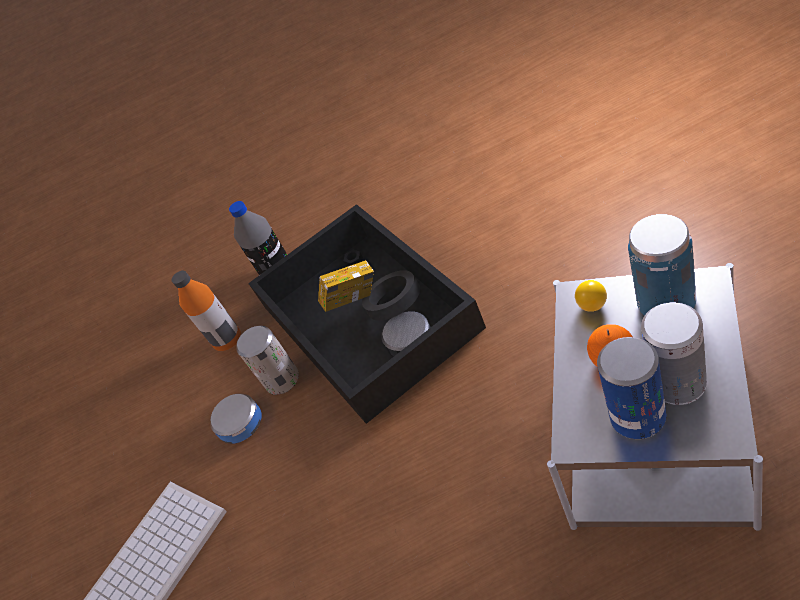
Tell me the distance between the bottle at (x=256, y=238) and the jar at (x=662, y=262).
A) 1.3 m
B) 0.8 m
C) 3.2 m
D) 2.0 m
B)
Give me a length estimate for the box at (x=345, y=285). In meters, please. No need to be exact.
0.1 m
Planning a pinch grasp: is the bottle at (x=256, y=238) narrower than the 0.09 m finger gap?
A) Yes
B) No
A)
